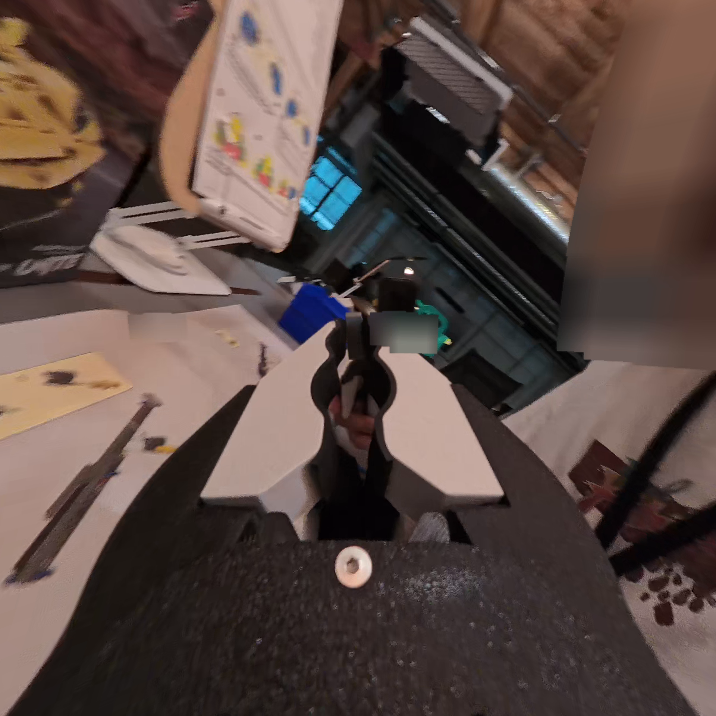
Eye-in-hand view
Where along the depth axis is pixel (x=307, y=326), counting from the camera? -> 62.5 cm.
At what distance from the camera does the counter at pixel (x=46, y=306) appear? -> 24.7 cm.
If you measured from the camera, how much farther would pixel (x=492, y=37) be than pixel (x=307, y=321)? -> 232.6 cm.
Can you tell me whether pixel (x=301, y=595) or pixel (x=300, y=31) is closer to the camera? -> Pixel (x=301, y=595).
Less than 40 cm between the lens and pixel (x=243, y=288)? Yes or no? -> No.
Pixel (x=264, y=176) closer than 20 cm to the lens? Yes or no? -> No.
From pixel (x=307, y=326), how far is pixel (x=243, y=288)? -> 17.6 cm.
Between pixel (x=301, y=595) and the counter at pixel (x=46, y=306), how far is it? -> 32.9 cm.
